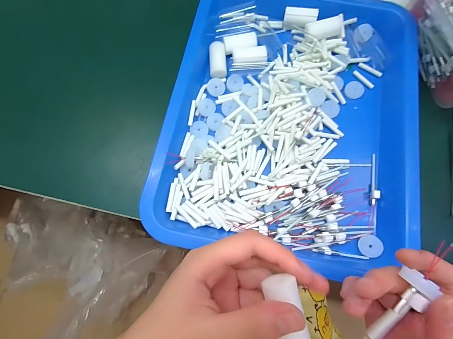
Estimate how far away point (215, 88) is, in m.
0.27
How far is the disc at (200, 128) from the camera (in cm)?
26.3
